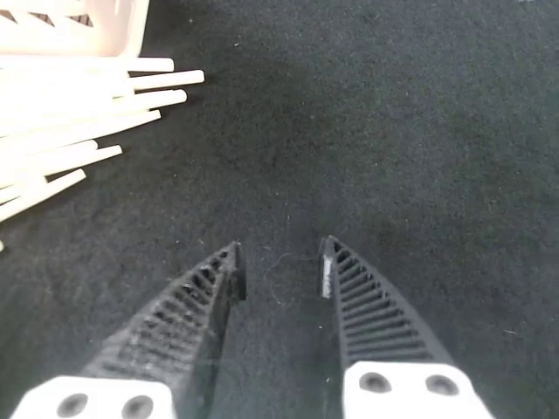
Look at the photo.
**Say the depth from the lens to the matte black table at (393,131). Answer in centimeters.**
Approximately 20.1 centimetres

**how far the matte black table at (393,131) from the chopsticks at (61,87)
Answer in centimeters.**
Approximately 16.0 centimetres

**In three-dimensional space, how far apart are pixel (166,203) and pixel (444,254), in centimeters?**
Approximately 13.0 centimetres

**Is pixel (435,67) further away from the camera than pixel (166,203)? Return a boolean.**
True

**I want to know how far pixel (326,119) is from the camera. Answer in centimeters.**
Approximately 20.1 centimetres

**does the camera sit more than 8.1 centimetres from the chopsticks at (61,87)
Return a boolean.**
True

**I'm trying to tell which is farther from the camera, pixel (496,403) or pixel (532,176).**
Pixel (532,176)

